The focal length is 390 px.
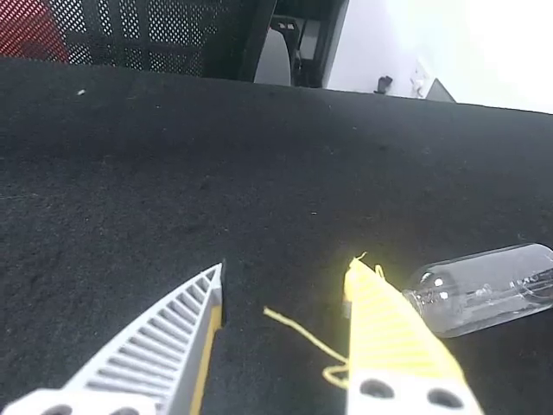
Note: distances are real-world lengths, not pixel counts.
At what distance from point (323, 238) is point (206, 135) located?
5.82 inches

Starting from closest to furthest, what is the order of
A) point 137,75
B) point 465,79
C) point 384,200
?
1. point 384,200
2. point 137,75
3. point 465,79

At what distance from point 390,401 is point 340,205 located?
241mm

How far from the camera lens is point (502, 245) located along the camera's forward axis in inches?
11.85

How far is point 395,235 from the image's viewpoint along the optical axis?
0.29 m

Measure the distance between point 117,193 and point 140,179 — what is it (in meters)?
0.02

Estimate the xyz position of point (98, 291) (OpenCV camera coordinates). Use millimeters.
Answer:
(-97, 51, 230)

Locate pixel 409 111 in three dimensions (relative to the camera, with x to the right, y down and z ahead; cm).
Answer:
(15.8, -10.1, 43.3)

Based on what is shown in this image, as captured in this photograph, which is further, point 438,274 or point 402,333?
point 438,274

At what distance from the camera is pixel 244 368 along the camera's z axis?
20.8 centimetres

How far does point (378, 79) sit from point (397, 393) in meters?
1.80

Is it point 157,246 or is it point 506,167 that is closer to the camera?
point 157,246

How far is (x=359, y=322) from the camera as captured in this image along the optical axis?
10.4 centimetres

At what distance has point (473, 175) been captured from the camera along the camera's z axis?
362mm

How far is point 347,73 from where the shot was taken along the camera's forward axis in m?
1.74

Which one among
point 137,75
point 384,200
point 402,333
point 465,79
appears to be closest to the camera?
point 402,333

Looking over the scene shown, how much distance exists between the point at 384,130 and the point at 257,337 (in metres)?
0.26

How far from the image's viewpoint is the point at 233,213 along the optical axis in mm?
288

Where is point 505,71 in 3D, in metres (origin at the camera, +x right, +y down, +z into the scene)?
(0.643, -0.356, 1.056)

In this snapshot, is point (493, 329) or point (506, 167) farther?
point (506, 167)

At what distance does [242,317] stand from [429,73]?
1477 mm

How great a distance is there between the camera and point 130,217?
0.27 meters

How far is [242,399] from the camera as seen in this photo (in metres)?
0.20
